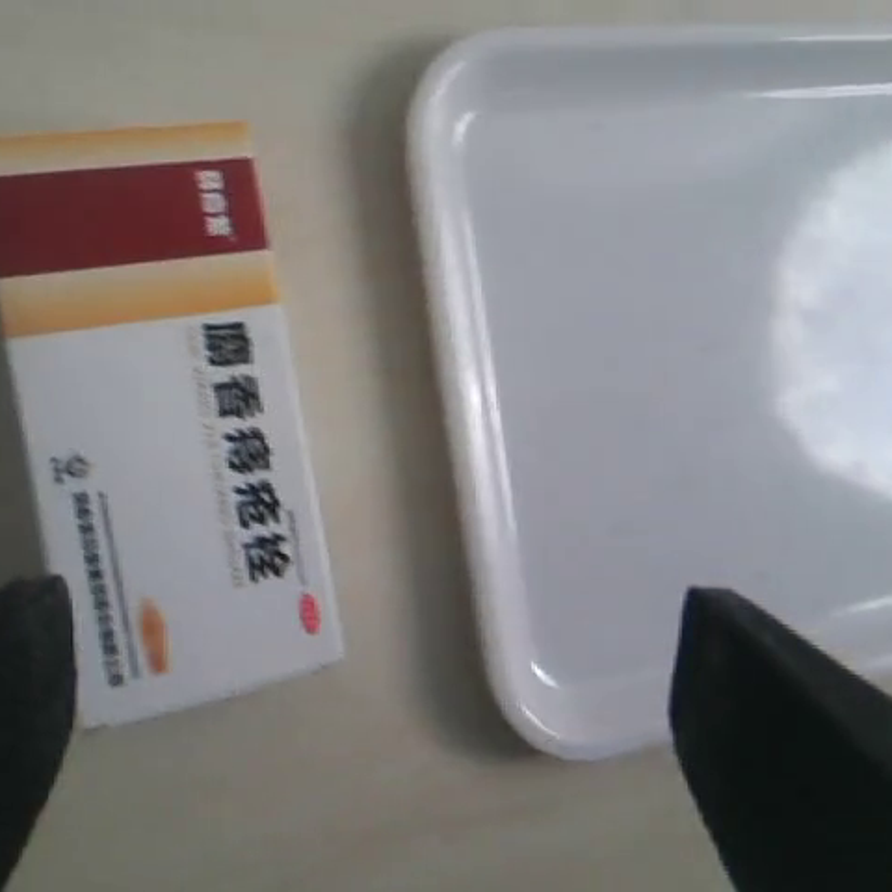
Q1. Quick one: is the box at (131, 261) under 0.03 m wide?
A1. Nope

